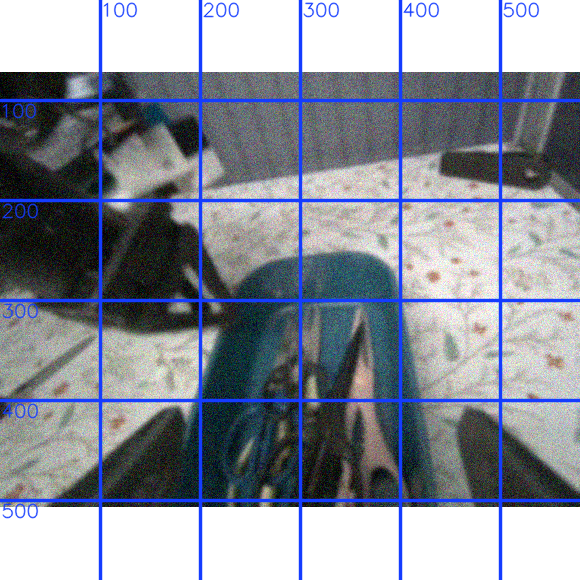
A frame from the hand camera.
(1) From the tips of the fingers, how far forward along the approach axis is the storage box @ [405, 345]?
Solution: approximately 11.0 centimeters
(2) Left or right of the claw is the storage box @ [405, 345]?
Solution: right
